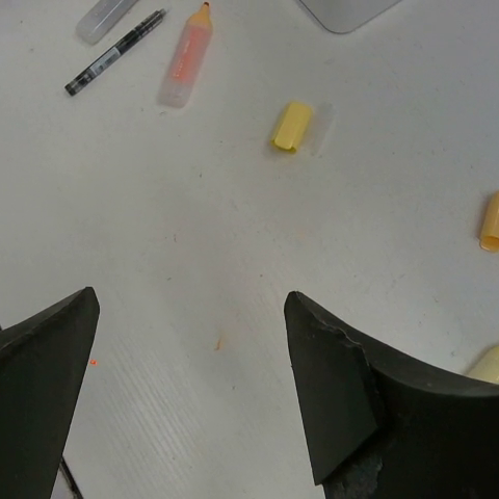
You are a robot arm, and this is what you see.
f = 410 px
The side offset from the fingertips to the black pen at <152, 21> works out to 4.5 centimetres left.
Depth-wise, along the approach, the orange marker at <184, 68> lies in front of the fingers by 25.9 centimetres.
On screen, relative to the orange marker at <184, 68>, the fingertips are lower.
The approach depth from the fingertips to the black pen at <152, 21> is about 31.1 centimetres.
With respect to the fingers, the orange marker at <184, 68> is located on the left.
